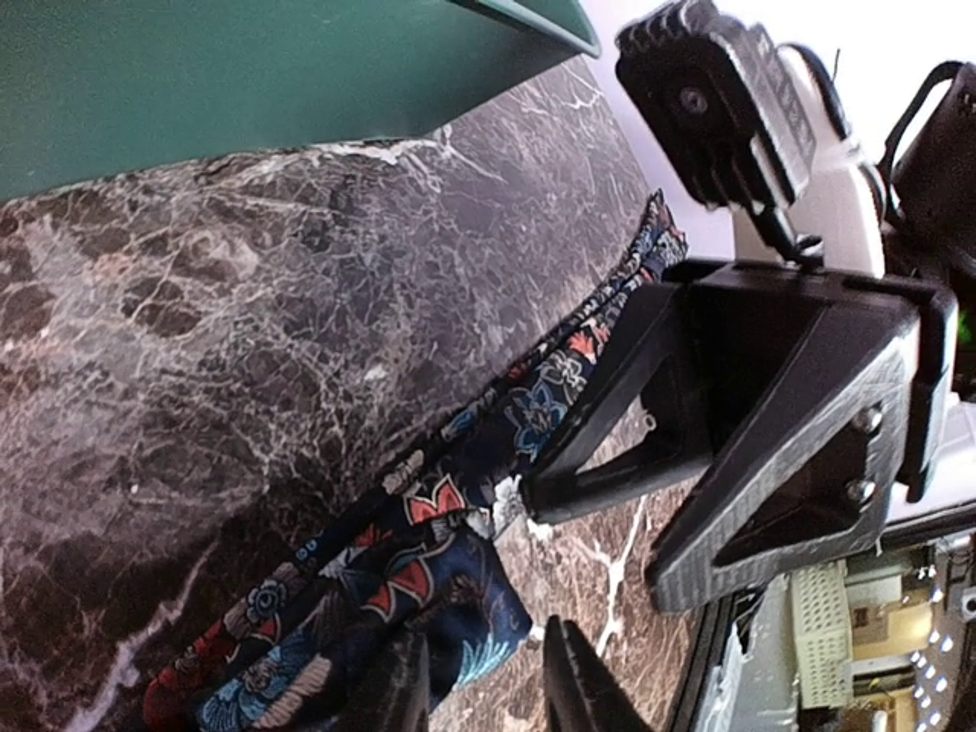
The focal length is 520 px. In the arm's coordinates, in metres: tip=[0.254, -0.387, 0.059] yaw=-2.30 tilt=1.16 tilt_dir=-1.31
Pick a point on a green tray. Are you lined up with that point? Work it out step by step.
Green tray: pixel (113, 84)
Spot straight below the gripper: (487, 645)
Gap right in the picture: about -0.093 m
Gap up in the picture: about 0.079 m
Picture right, in the arm's axes = (cos(yaw), sin(yaw)) = (cos(-2.30), sin(-2.30)) = (-0.666, -0.746)
Picture up, in the arm's axes = (-sin(yaw), cos(yaw)) = (0.746, -0.666)
Move = gap right * picture right + gap up * picture up = -0.093 * (-0.666, -0.746) + 0.079 * (0.746, -0.666) = (0.121, 0.017) m
New position = tip + move = (0.254, -0.387) + (0.121, 0.017) = (0.375, -0.370) m
Distance to move = sqrt(0.121^2 + 0.017^2) = 0.122 m
Lined up (within 0.02 m)? 0.122 >= 0.02, so no
